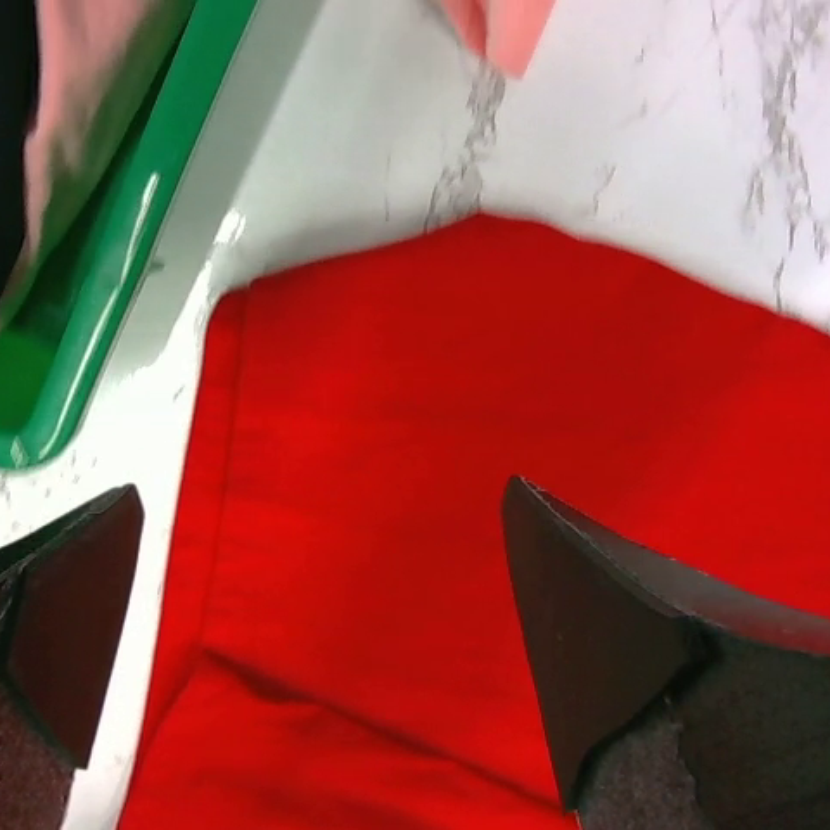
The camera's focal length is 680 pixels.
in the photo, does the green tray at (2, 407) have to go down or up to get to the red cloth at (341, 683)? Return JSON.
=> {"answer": "down"}
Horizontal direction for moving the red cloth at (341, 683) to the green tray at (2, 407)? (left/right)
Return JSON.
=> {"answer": "left"}
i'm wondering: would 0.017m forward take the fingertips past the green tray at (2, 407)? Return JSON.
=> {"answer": false}
